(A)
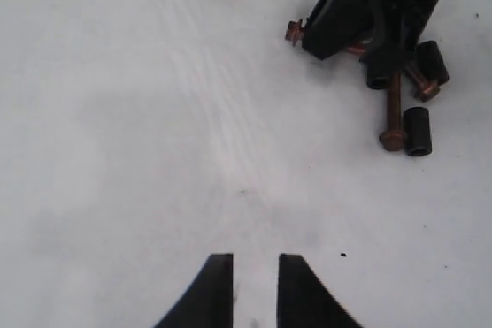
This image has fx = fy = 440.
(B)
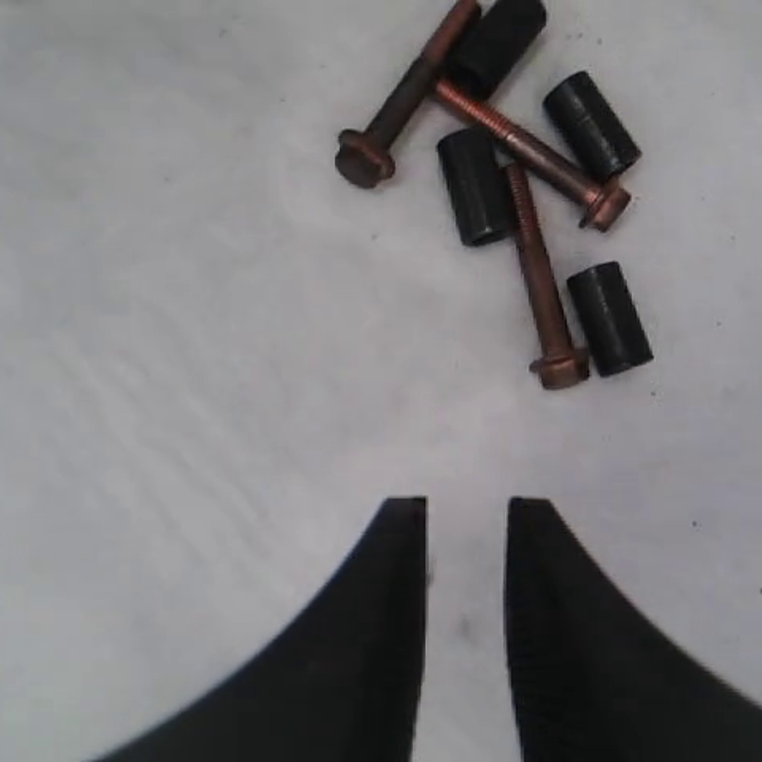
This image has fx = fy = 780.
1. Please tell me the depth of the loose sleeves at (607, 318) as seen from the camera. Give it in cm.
24.6
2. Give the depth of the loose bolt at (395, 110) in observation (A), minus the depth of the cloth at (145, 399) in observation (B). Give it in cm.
10.1
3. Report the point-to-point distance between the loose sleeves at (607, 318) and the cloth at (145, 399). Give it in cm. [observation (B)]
14.4
